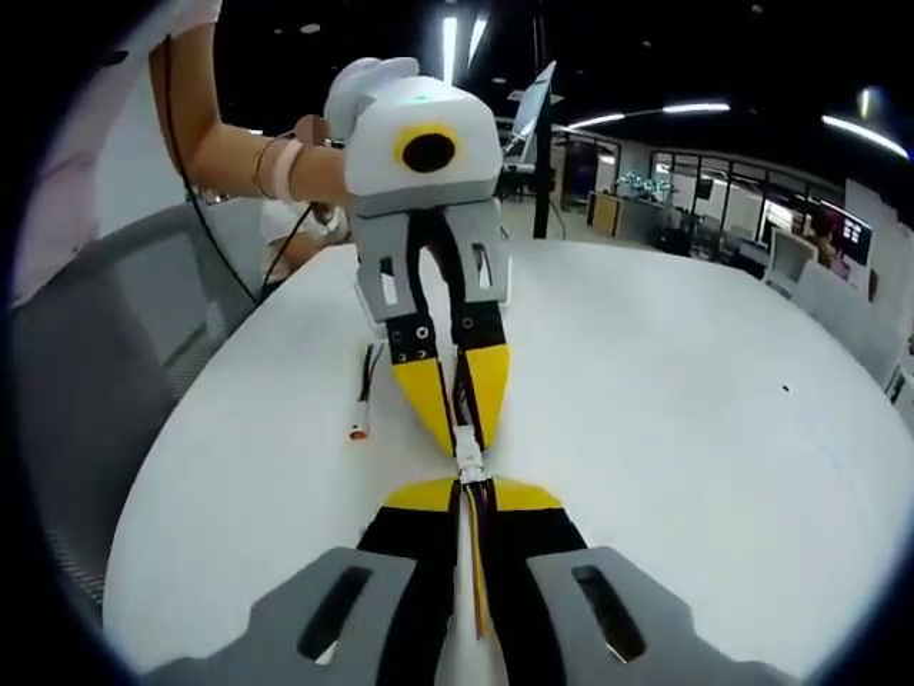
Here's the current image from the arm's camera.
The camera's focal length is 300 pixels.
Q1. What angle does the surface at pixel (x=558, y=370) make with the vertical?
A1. 90°

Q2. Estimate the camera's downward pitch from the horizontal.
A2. 33°

